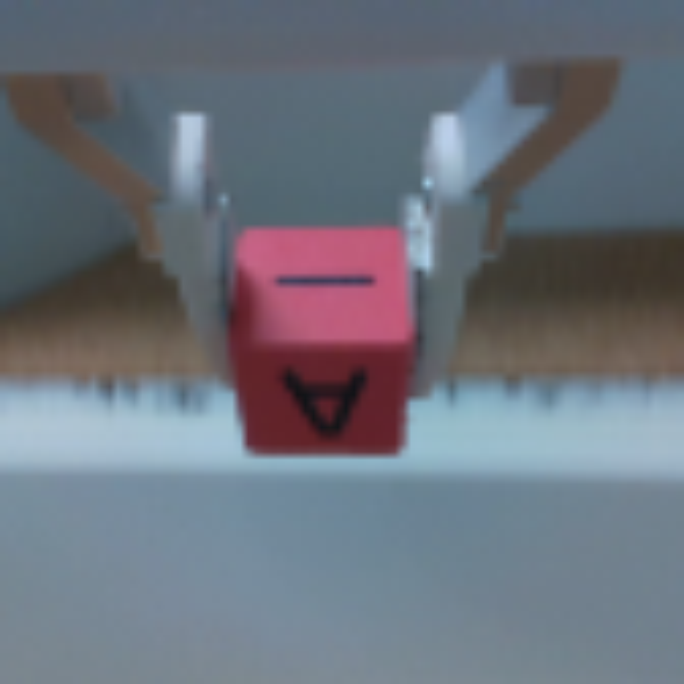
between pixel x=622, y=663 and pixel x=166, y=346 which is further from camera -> Pixel x=166, y=346.
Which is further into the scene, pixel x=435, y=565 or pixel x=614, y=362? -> Pixel x=614, y=362.
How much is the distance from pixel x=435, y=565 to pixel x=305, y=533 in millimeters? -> 44 mm.
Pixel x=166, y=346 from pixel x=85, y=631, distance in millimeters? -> 120 mm.
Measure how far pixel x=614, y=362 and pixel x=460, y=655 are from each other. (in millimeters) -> 122 mm.
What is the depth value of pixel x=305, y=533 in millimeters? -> 283 mm.
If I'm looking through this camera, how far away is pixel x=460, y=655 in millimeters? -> 285 mm.
